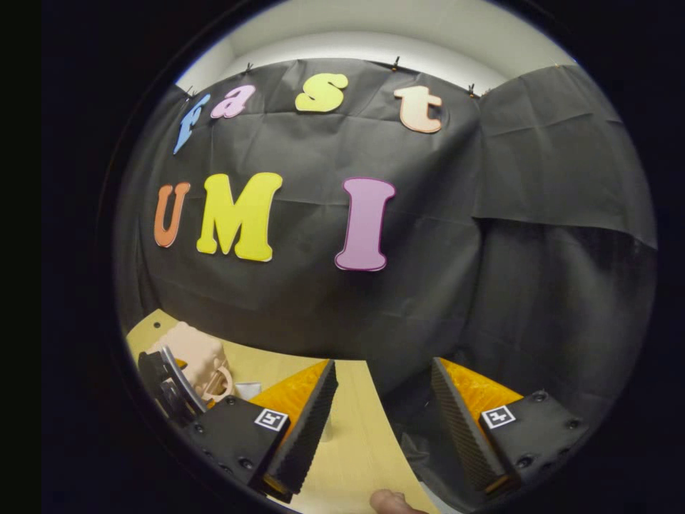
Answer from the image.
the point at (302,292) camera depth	29.6 in.
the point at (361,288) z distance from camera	30.1 in.
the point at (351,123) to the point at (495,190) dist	22.7 in.
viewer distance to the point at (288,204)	28.5 in.
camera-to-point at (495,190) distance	26.8 in.
